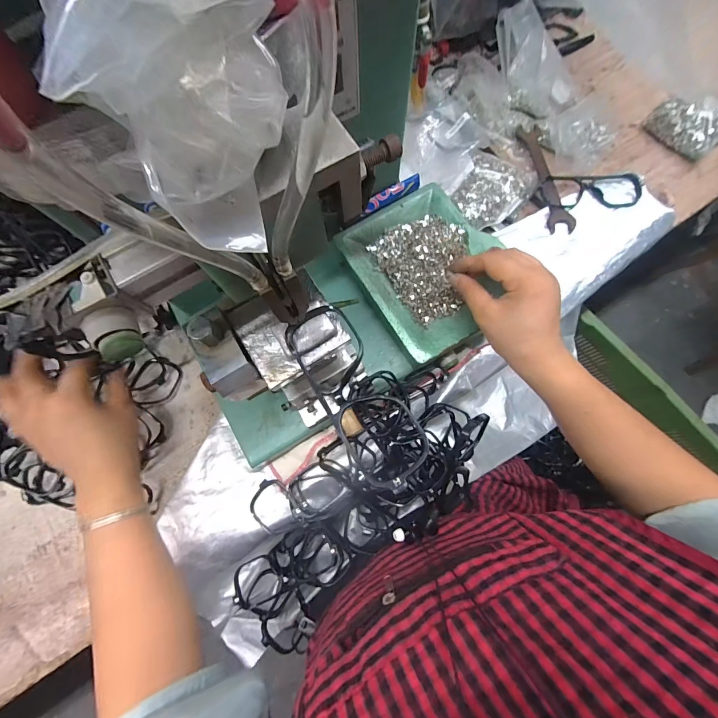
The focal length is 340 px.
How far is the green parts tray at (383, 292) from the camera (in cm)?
41.5
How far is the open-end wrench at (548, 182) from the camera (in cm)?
55.3
